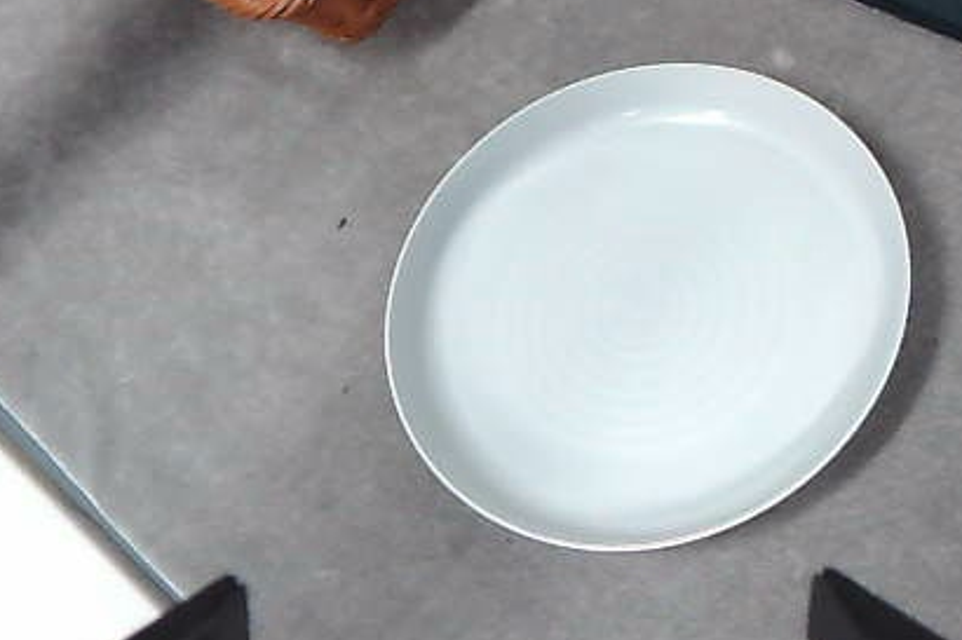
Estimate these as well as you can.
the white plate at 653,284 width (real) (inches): 7.3
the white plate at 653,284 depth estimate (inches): 15.0
